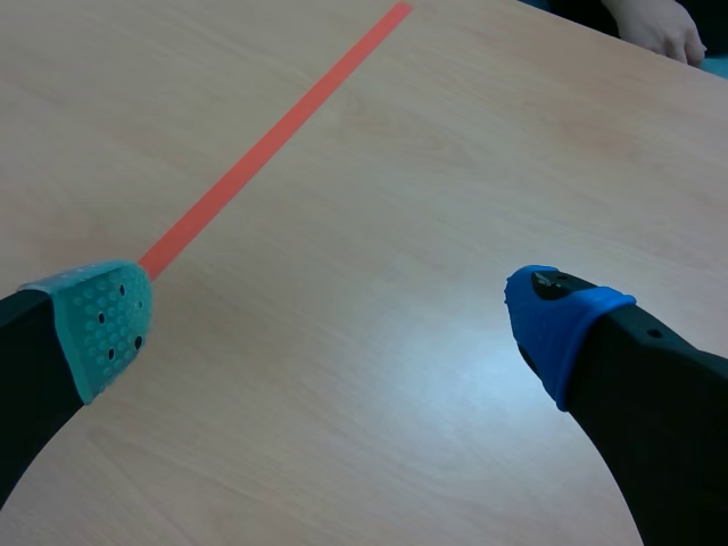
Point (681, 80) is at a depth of 50.0 cm.
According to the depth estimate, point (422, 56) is 47.6 cm from the camera.
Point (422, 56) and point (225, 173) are 25.3 cm apart.
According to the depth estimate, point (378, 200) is 37.4 cm from the camera.
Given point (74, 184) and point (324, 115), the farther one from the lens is point (324, 115).
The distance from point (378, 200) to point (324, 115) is 11.0 cm.
